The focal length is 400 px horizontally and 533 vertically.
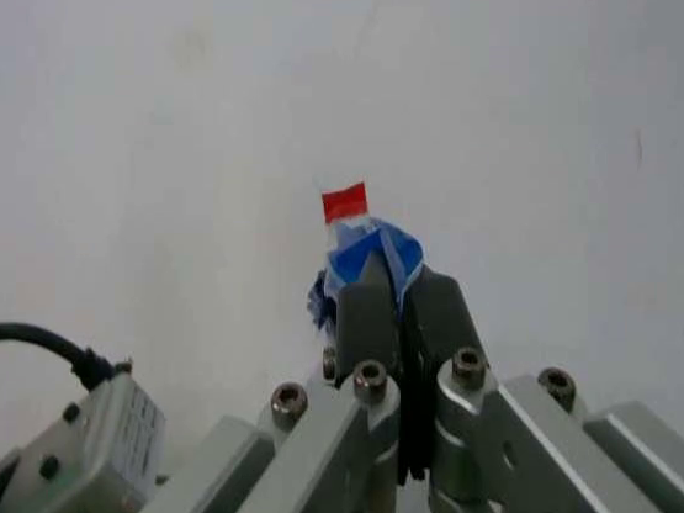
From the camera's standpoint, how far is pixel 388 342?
0.333ft

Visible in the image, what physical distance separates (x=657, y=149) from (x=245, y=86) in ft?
1.337

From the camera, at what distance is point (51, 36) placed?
601 mm

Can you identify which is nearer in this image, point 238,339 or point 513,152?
point 513,152

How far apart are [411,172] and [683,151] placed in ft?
0.728

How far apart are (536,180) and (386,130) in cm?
14.7

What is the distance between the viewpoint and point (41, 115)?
61.7cm

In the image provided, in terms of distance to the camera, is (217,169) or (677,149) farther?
(217,169)

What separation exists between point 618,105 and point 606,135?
0.019 metres

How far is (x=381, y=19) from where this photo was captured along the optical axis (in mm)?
405

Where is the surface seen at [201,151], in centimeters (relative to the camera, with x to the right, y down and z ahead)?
(-17.5, -9.8, 50.1)

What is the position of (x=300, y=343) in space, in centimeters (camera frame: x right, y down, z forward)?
(-4.8, 7.5, 45.8)

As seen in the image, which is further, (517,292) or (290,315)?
(290,315)

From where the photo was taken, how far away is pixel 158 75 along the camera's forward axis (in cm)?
52.2

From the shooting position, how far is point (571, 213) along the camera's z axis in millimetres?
347

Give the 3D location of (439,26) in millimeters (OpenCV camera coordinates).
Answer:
(93, -165, 383)

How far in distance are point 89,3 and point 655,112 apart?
685 millimetres

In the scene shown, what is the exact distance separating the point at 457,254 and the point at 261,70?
26.8cm

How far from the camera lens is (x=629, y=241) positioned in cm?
33.1

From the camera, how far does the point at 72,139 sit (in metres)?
0.593

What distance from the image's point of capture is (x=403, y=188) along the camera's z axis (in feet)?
1.325
